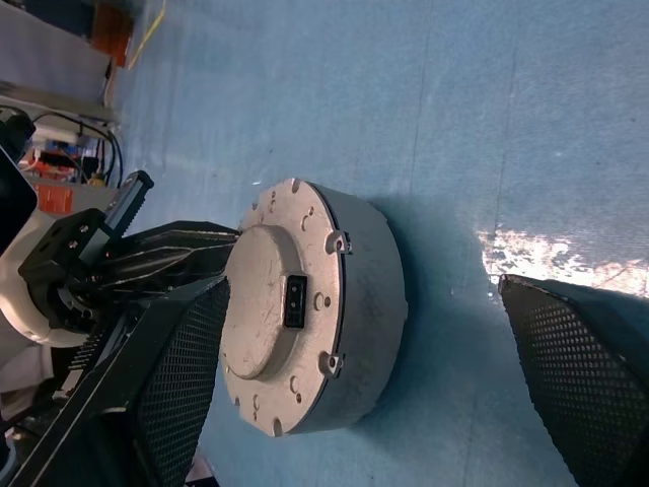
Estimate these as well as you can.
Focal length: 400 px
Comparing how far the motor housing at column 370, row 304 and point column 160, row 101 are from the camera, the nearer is the motor housing at column 370, row 304.
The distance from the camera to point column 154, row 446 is 62 millimetres.
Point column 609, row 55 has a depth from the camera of 101 millimetres.
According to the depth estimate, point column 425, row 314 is 139 millimetres from the camera.
